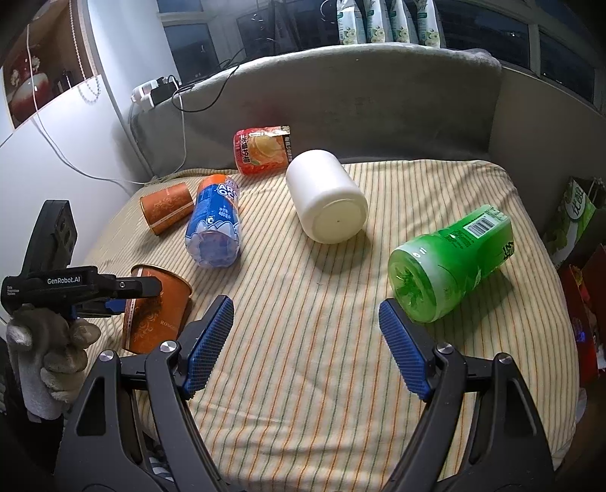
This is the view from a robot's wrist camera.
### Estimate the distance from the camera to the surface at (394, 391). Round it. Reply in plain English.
0.14 metres, roughly.

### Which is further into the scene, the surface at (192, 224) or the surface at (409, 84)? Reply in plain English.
Probably the surface at (409, 84).

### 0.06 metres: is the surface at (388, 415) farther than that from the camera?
Yes.

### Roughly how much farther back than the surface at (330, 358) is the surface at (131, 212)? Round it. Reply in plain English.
It's 0.27 metres deeper.

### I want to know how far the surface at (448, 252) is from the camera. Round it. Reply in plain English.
The camera is 0.14 metres from the surface at (448, 252).

